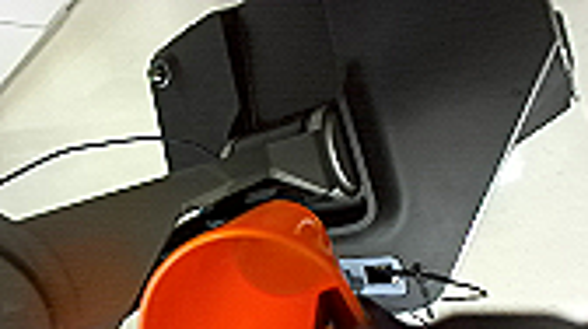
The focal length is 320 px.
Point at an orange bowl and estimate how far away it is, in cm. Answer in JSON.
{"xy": [246, 285], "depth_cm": 16.2}
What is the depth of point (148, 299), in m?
0.120
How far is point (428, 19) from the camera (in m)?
0.382
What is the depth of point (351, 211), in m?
0.457
